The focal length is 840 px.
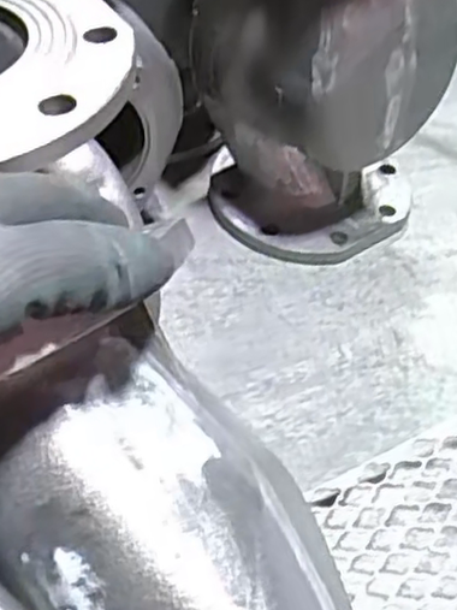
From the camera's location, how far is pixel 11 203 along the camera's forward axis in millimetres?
268

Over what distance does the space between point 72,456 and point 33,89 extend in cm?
21.5

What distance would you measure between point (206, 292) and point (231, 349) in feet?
0.245

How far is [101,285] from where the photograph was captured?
10.15 inches

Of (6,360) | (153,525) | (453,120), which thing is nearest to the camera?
(6,360)

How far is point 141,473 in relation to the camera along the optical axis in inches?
11.93

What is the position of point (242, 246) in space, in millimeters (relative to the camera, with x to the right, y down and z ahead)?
(14, -61, 862)

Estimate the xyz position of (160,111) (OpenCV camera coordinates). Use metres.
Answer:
(-0.058, -0.165, 0.711)

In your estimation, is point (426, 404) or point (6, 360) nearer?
point (6, 360)

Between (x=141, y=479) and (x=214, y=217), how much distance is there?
1.978 ft

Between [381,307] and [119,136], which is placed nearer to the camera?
[119,136]

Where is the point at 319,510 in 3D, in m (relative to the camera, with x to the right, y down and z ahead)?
(0.070, 0.159, 0.658)

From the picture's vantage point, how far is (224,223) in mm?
855

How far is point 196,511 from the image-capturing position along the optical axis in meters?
0.308

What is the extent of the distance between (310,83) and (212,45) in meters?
0.120

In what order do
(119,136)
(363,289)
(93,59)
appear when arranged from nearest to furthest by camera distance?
(93,59), (119,136), (363,289)

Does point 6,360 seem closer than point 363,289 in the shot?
Yes

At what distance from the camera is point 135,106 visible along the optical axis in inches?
25.70

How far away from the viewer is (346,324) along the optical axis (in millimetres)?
794

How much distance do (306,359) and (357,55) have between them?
26.8 cm

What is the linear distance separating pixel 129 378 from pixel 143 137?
41.3 cm

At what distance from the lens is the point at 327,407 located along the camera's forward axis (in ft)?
2.421

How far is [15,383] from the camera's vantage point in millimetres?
302
